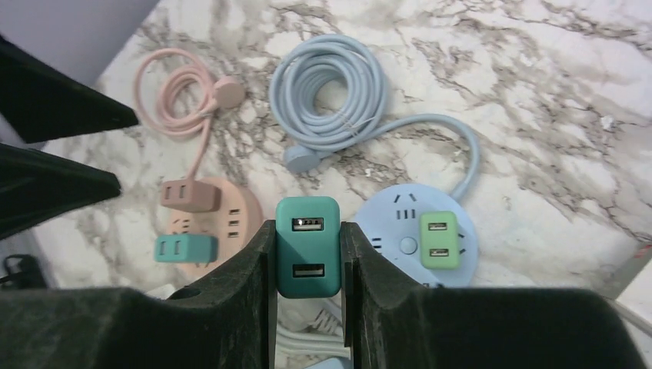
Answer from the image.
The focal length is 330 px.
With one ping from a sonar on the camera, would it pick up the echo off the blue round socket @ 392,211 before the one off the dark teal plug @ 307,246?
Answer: no
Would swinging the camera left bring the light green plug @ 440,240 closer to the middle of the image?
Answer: no
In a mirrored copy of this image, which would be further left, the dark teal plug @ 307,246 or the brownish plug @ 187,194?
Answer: the dark teal plug
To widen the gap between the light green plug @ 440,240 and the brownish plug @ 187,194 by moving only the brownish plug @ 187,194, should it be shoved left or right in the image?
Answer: left
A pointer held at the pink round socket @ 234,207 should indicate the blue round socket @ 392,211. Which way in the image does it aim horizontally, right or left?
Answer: right
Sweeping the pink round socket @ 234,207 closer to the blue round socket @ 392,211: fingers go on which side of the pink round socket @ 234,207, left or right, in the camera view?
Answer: left
